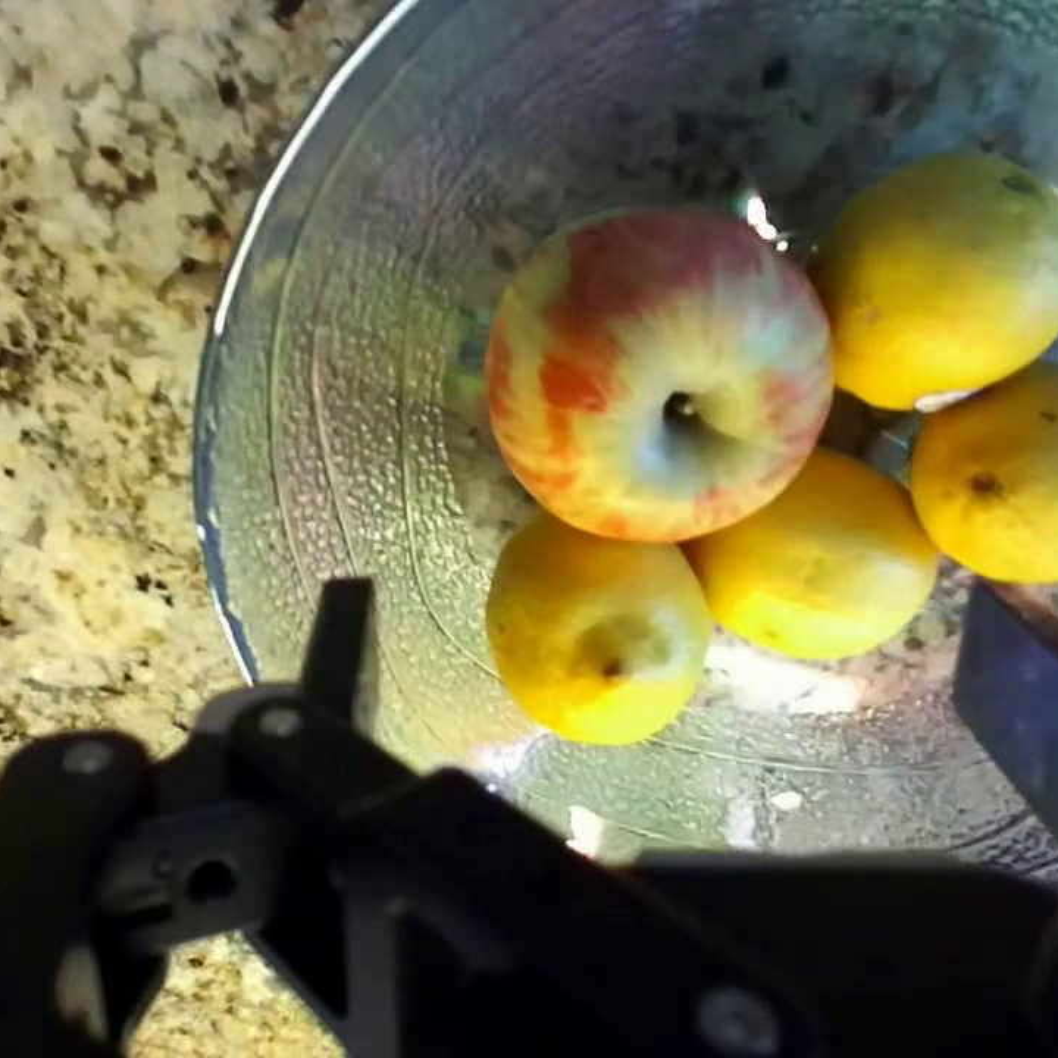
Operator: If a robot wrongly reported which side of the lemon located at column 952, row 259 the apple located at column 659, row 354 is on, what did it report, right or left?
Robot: Right.
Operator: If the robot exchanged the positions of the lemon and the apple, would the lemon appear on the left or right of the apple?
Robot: Left.
